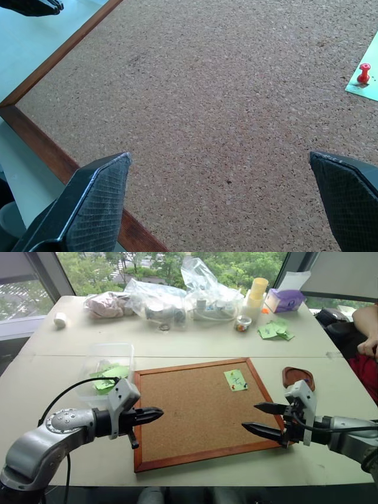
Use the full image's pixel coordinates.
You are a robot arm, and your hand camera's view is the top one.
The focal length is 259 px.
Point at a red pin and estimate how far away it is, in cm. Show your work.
Position in the image: (364, 72)
Endpoints: (362, 84), (366, 63)
Size in pixels = sqrt((366 - 362)^2 + (84 - 63)^2) = 21 px
True size: about 1.4 cm
Depth = focal length * true size / size in pixels = 259 * 1.4 / 21 = 17.3 cm
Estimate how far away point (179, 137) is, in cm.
19.3
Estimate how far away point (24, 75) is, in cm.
29.6
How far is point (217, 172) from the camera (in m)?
0.168
